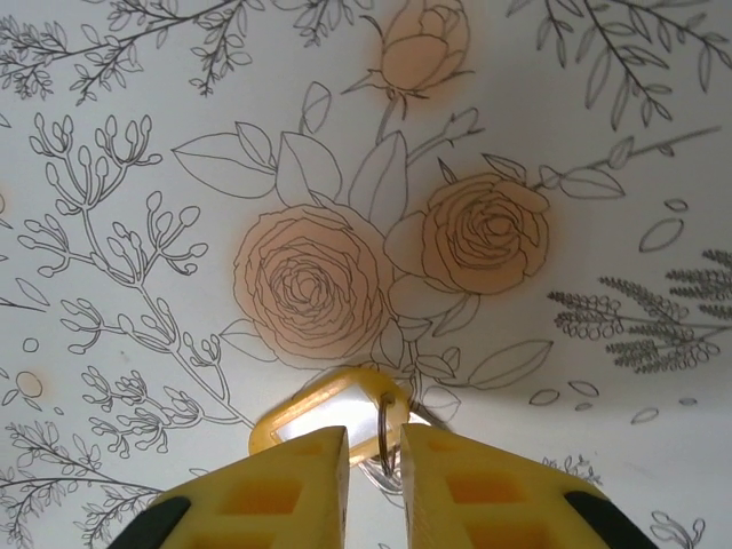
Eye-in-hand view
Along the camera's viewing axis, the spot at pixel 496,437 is 106 millimetres out.
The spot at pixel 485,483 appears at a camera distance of 71 millimetres.
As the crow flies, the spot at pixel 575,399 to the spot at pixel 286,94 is 93 millimetres.
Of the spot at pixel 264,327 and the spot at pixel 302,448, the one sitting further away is the spot at pixel 264,327.
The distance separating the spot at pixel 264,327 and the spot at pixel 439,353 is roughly 43 millimetres.
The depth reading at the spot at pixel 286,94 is 95 millimetres.
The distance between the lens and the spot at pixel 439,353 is 104 millimetres.
